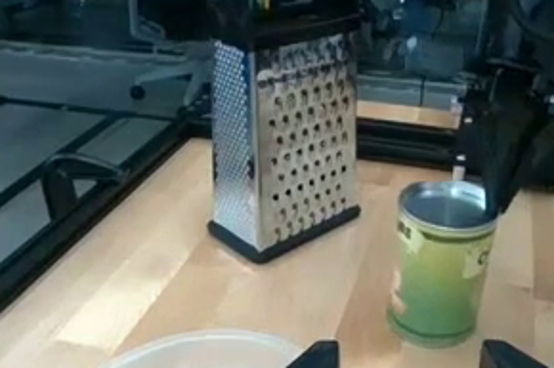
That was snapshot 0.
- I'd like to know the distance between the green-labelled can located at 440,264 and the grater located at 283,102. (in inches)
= 7.0
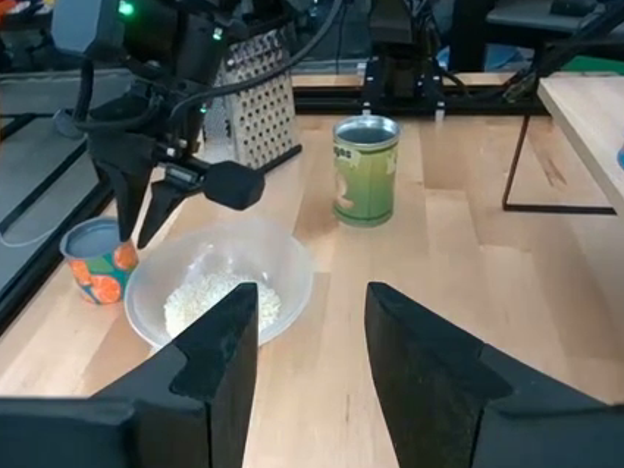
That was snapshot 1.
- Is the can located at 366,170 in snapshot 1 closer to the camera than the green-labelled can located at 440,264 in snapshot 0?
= No
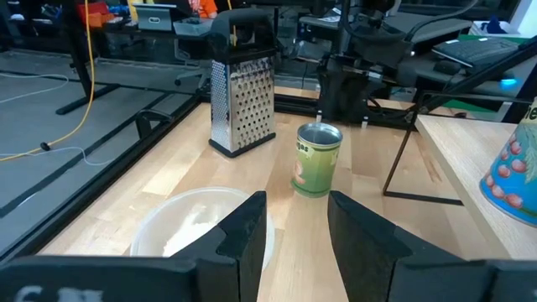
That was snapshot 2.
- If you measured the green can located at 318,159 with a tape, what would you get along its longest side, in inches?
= 4.6
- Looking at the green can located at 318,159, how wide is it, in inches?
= 2.3
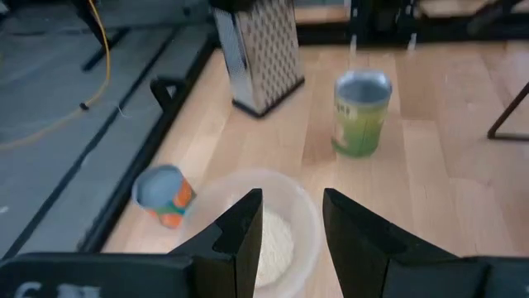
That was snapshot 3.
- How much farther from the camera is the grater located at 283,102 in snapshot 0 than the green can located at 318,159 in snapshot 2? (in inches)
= 2.9
